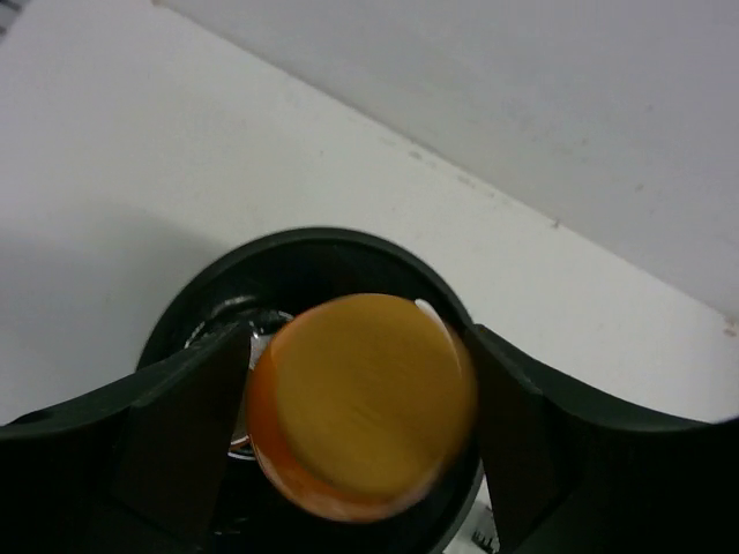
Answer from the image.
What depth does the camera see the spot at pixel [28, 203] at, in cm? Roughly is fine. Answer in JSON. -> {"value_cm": 40}
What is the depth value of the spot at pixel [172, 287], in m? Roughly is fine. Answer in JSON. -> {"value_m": 0.43}
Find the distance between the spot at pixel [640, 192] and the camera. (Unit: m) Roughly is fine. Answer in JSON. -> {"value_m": 0.52}
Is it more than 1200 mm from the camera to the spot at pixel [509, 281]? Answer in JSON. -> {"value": false}
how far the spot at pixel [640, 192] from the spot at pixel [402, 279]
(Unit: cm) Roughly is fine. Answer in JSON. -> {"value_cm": 40}
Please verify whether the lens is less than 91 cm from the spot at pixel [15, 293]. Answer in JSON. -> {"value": true}
